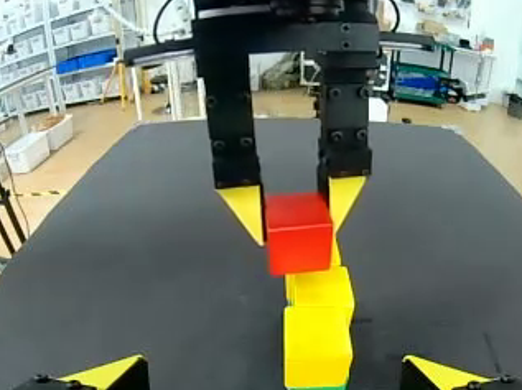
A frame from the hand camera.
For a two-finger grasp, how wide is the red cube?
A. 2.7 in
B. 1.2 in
B. 1.2 in
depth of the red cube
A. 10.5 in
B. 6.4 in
B. 6.4 in
